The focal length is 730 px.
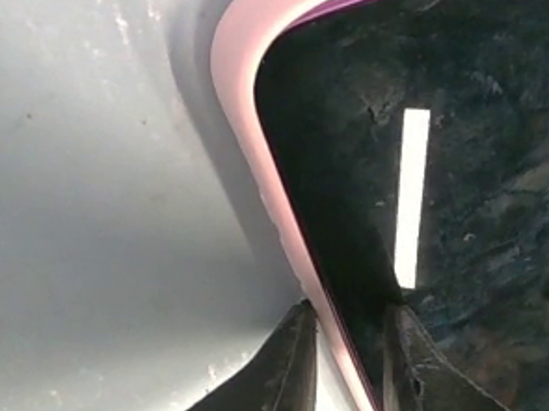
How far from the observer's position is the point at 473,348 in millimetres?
157

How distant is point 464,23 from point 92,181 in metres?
0.059

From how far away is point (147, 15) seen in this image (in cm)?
10.0

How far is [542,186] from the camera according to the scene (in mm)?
133

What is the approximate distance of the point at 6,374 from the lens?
115 millimetres

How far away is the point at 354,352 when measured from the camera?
148 mm

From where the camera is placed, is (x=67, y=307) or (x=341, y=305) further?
(x=341, y=305)

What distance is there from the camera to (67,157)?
0.104m

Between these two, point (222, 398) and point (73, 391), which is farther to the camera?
point (73, 391)

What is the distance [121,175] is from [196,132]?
0.043ft

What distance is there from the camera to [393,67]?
108 millimetres

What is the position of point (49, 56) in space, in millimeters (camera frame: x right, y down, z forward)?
(-28, -19, 95)

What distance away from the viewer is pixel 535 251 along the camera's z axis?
0.144 meters

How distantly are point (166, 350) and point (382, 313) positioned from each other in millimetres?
42

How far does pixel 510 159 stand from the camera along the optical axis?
0.415ft

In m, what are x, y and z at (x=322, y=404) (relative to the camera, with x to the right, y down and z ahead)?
(0.012, 0.049, 0.176)

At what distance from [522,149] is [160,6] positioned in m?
0.066

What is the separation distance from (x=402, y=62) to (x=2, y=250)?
6.3 cm

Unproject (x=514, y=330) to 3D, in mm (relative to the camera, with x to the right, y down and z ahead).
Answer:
(54, 28, 158)

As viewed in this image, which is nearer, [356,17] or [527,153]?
[356,17]

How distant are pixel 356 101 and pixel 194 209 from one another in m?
0.032
